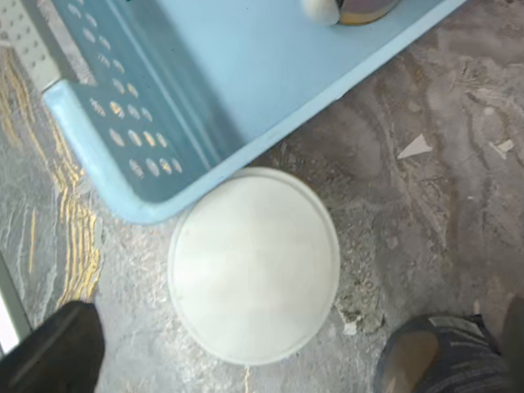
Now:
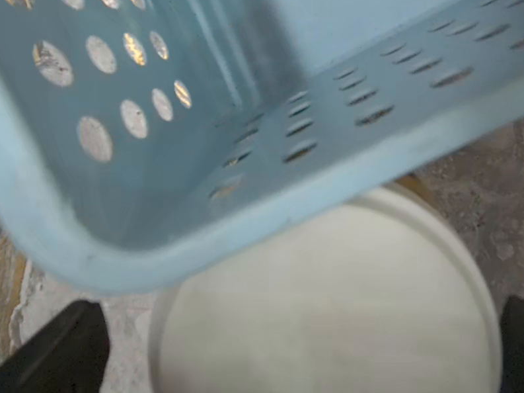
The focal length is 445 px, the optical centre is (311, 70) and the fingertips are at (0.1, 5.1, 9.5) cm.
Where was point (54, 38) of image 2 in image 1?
[116, 128]
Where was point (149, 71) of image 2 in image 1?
[157, 149]
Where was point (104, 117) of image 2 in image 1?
[138, 162]
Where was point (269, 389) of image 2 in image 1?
[228, 271]
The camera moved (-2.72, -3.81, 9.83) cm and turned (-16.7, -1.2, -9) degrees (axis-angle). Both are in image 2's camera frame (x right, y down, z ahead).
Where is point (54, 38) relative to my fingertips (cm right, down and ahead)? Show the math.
Same point in image 1: (116, 128)
Lens distortion: small
Corrected for the turn = (116, 128) rotated by (16.7, 1.2, 9) degrees = (128, -33)
Parallax in x = 128 - 54 = 74 px
Pixels from centre = 128 - 311 = -183 px
Depth = (focal length · move right - pixels from centre · move ahead) / parallax = (445 · (-2.72) - (-183) · 9.83) / 74 = (-1210.4 - (-1798.89)) / 74 = 588.49 / 74 = 8.0 cm
Right of the camera = (x - centre x) · depth / focal length = (54 - 311) · 8.0 / 445 = -4.6 cm
Down from the camera = (y - centre y) · depth / focal length = (38 - 70) · 8.0 / 445 = -0.6 cm
From the fingertips = (right, down, depth) - fingertips = (-4.6, -0.6, 8.0) - (0.1, 5.1, 9.5) = (-4.7, -5.7, -1.5) cm
Between the fingers? no
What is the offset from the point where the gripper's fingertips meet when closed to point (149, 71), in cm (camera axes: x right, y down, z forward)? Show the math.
Same point in image 1: (157, 149)
Lens distortion: small, but non-square pixels can throw off triangulation
Depth ≈ 10.8 cm
Right of the camera = (x - centre x) · depth / focal length = (149 - 311) · 10.8 / 445 = -3.9 cm
Down from the camera = (y - centre y) · depth / focal length = (71 - 70) · 10.8 / 445 = 0.0 cm
From the fingertips = (right, down, depth) - fingertips = (-3.9, 0.0, 10.8) - (0.1, 5.1, 9.5) = (-4.0, -5.1, 1.3) cm
Between the fingers? no
